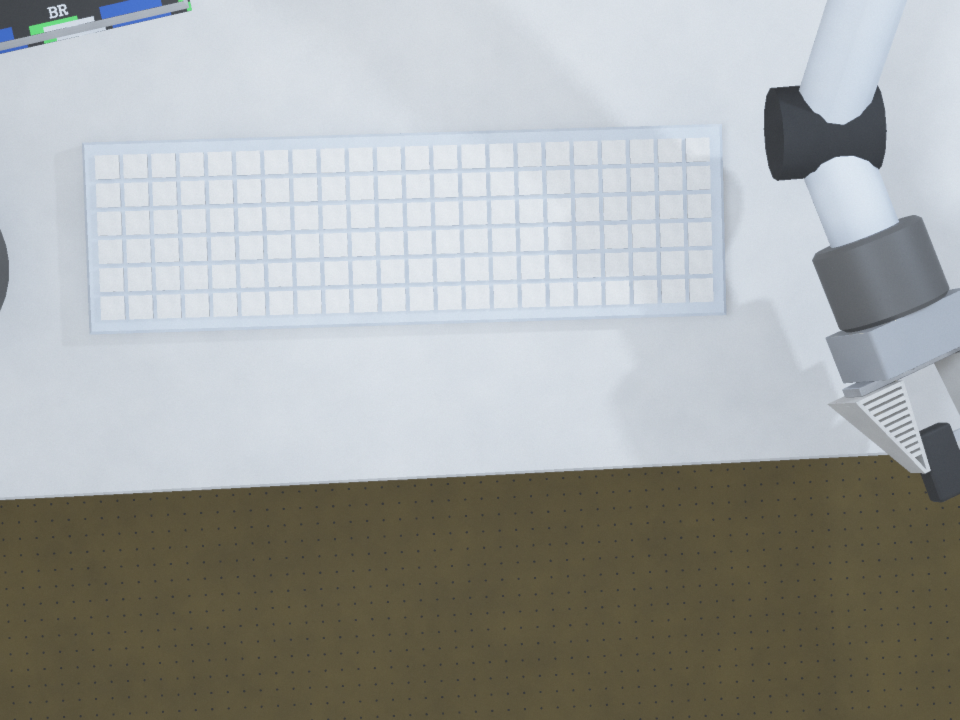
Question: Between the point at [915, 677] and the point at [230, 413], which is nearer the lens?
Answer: The point at [230, 413] is closer.

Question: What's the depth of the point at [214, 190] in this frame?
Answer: Depth: 1013 millimetres.

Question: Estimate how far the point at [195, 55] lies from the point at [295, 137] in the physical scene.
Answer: Roughly 91 millimetres.

